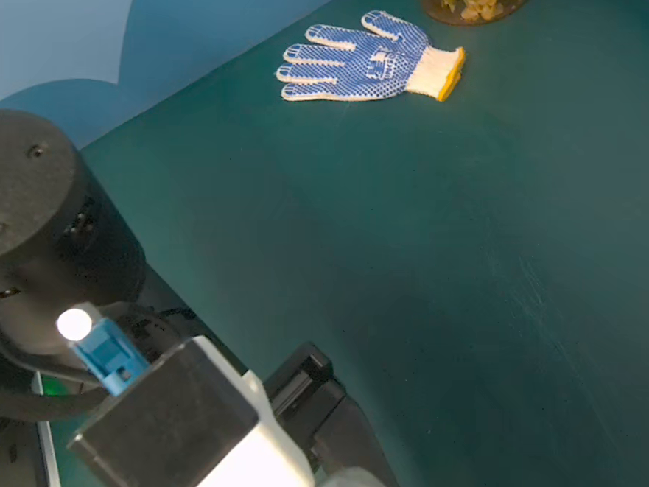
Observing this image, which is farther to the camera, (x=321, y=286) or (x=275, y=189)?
(x=275, y=189)

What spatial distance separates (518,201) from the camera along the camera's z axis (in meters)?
0.438

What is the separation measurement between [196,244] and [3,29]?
1.015ft

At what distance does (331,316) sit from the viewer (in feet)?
1.424

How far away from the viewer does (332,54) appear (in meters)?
0.634

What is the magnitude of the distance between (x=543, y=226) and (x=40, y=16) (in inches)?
22.61

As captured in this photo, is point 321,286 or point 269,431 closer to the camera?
point 269,431

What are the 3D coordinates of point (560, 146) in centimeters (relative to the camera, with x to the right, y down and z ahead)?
(23.1, -8.8, 45.7)

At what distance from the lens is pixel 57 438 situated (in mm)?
452

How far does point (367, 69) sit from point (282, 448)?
0.529 m

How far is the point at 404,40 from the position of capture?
60.4 cm

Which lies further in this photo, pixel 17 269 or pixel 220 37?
pixel 220 37

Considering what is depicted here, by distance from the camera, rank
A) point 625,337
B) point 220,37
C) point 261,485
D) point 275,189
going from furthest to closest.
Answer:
point 220,37
point 275,189
point 625,337
point 261,485

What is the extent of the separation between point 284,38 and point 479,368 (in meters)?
0.494

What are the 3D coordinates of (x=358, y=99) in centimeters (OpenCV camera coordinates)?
(4.5, -15.1, 57.5)

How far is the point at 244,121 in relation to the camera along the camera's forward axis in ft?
2.023

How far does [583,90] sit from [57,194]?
48.3 cm

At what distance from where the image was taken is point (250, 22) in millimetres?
695

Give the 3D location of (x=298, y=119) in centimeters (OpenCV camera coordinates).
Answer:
(-2.2, -13.0, 59.1)

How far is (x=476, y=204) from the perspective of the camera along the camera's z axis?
450 mm

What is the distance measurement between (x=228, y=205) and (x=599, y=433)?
40.3 cm

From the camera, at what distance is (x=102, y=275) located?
0.675 feet

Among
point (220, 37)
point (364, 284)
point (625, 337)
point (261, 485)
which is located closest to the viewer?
point (261, 485)
